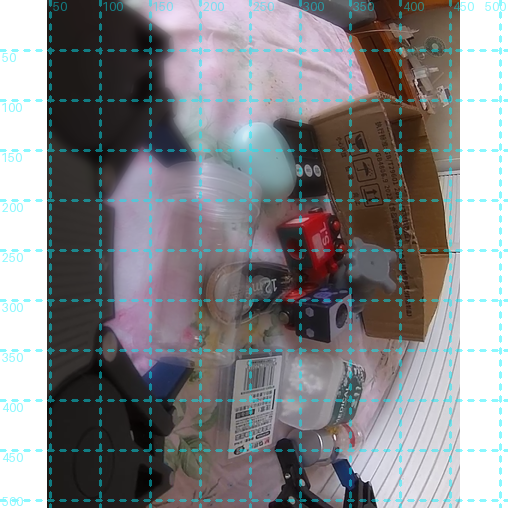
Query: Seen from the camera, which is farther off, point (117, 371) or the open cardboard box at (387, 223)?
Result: The open cardboard box at (387, 223).
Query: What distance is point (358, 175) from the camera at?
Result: Roughly 9.5 in.
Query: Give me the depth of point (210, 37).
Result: Approximately 6.9 in.
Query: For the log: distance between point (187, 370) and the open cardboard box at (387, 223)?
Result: About 8.2 in.
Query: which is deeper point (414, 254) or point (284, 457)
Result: It's point (414, 254).
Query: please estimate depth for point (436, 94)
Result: Point (436, 94) sits about 36.7 in away.
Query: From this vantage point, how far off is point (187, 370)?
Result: It's roughly 4.9 in from the lens.
